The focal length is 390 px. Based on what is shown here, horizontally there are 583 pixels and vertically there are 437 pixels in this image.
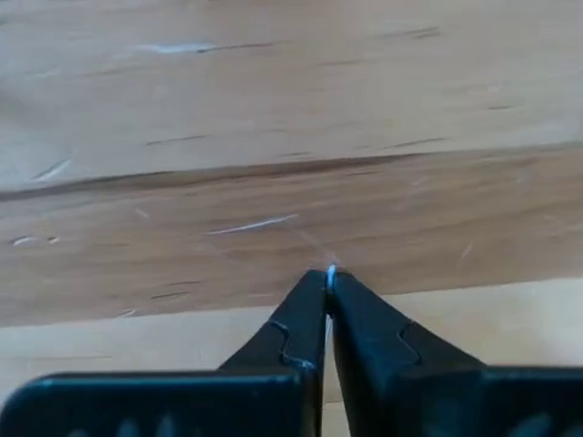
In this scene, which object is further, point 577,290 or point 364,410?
point 577,290

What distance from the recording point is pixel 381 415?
0.208 ft

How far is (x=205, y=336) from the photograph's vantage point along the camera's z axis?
11.7 cm

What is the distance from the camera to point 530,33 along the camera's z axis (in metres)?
0.075

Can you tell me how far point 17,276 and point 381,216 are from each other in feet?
0.309

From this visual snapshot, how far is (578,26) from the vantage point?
75 millimetres

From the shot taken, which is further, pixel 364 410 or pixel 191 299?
pixel 191 299

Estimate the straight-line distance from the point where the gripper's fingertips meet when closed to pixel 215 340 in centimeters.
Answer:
3.9

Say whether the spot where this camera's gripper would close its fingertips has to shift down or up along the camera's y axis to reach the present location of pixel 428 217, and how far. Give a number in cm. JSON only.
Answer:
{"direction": "up", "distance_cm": 1.9}

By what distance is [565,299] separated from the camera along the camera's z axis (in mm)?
119

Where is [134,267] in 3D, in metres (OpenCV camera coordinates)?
(-0.041, 0.013, 0.102)

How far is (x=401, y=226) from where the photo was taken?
10.1 cm

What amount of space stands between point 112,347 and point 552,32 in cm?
13.3

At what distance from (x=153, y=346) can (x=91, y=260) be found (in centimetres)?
3.4

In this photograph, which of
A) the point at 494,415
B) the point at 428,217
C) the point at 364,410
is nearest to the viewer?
the point at 494,415

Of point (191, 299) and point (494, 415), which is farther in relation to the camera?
point (191, 299)

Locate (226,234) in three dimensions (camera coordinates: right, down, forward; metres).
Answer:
(-0.016, 0.004, 0.098)

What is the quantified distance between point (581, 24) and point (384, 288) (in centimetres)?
7.4

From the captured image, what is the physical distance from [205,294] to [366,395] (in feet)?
0.177

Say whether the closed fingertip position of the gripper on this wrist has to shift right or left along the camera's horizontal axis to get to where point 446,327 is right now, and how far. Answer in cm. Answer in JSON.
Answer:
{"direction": "right", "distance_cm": 3.6}

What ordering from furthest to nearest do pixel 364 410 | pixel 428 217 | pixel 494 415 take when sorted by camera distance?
pixel 428 217, pixel 364 410, pixel 494 415

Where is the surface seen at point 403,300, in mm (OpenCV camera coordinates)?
(33, 24, 114)

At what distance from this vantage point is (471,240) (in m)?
0.105

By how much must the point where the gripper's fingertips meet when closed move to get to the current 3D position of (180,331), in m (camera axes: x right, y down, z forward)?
(-0.044, 0.014, 0.007)

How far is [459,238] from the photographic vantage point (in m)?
0.104

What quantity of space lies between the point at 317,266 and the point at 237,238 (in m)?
0.023

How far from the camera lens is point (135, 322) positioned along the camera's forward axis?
112 mm
